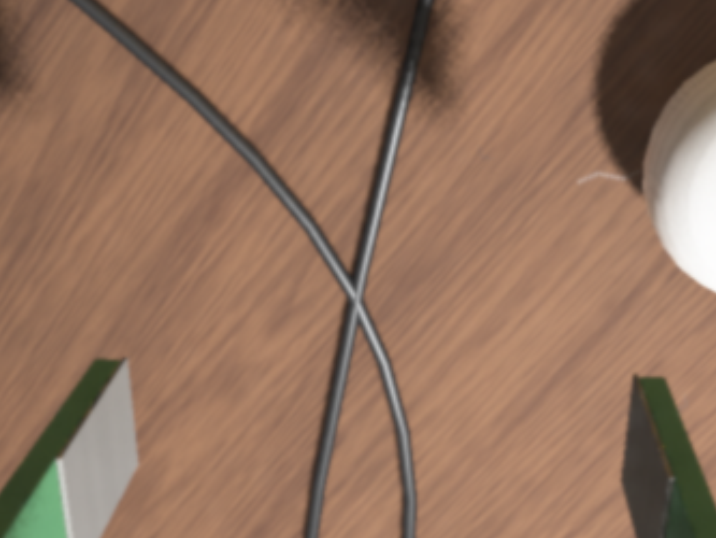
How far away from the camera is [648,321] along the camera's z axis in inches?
10.92

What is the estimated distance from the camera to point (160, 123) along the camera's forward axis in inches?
10.56

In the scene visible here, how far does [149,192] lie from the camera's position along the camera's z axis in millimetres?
275

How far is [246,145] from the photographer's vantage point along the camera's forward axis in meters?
0.27

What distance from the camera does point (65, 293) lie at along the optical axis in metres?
0.29

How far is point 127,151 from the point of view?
27.2 cm
